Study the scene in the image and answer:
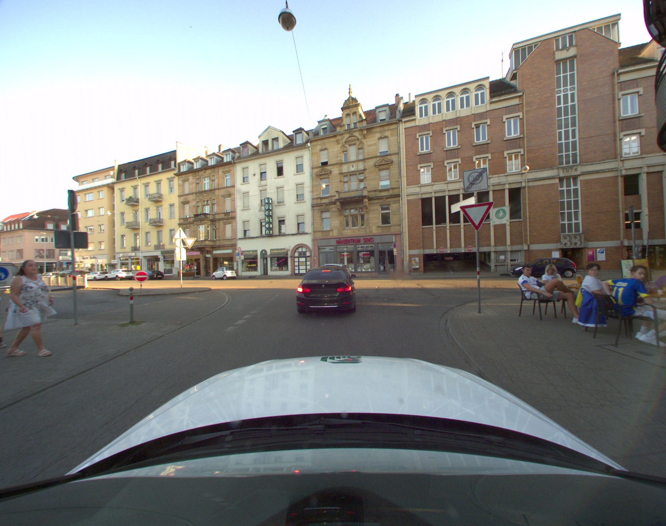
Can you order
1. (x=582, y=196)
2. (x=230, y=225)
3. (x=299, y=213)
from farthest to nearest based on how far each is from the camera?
(x=230, y=225) > (x=299, y=213) > (x=582, y=196)

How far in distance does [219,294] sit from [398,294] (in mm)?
9616

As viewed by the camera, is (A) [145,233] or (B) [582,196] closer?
(B) [582,196]

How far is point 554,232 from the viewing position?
22304 mm

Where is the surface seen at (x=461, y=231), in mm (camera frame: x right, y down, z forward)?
(12430, -3038, 25083)

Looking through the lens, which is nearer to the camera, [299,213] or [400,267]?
[400,267]

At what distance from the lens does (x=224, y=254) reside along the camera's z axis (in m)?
35.3

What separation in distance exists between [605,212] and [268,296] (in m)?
28.1

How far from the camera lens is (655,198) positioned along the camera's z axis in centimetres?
2013

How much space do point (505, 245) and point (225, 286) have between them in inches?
991

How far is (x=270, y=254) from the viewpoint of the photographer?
3229 centimetres

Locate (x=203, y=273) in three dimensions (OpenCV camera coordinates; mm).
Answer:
(-19842, 1804, 36957)

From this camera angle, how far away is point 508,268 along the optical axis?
2368 centimetres

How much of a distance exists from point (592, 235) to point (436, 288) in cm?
1936

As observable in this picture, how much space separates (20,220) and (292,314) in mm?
98562

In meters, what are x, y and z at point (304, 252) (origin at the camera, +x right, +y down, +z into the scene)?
(-4.23, -1.12, 31.41)

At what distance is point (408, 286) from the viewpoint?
13417 mm

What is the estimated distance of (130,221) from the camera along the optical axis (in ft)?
141

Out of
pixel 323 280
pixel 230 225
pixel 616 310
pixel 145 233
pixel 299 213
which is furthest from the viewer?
pixel 145 233

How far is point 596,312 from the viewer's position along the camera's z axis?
4.49m

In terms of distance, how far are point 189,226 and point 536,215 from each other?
1707 inches

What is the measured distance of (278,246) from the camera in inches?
1272

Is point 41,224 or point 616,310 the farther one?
point 41,224
